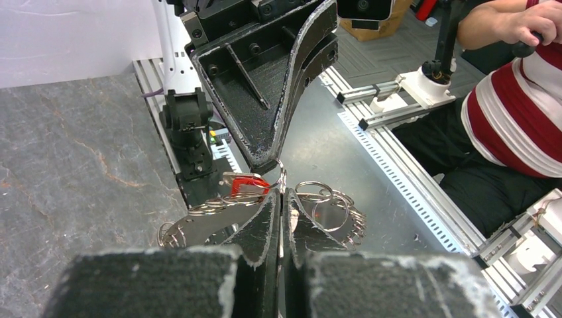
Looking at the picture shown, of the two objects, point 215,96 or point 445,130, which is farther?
point 445,130

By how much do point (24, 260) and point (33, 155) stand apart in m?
0.21

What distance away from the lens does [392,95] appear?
0.94 meters

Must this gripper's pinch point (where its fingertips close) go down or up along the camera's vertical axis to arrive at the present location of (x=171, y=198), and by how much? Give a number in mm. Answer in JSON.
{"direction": "down", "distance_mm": 55}

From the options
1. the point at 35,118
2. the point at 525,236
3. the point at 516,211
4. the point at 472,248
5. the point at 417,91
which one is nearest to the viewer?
the point at 35,118

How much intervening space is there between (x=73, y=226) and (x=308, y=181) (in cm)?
44.8

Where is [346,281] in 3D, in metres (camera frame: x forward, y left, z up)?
(0.031, -0.007, -0.013)

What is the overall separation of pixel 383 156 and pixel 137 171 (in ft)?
1.93

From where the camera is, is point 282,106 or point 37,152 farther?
point 37,152

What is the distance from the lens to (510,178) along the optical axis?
77.6 centimetres

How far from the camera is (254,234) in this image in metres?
0.09

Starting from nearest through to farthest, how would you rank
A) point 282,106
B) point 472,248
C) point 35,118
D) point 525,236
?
point 282,106 → point 35,118 → point 472,248 → point 525,236

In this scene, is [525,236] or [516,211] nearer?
[525,236]

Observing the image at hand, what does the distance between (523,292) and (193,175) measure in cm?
73.4

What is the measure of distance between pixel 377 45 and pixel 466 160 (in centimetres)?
234.5

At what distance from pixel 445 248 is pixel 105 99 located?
2.762ft

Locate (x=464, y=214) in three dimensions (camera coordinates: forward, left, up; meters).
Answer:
(0.713, -0.450, -0.137)

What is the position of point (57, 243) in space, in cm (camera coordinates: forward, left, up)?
(46.0, 36.9, -13.5)

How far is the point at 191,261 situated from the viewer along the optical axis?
0.109 ft

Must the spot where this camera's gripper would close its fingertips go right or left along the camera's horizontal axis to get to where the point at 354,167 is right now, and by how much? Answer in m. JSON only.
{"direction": "right", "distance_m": 0.172}

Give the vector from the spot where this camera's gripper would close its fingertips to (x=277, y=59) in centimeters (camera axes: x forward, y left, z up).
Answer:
(3.1, 0.3, 8.2)

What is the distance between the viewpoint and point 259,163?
0.488 feet

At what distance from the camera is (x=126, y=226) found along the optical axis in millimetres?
500

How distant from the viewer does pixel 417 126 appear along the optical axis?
949 millimetres

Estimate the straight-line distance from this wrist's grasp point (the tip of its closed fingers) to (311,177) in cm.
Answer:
51.4

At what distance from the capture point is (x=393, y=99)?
926 millimetres

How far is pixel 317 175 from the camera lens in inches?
26.23
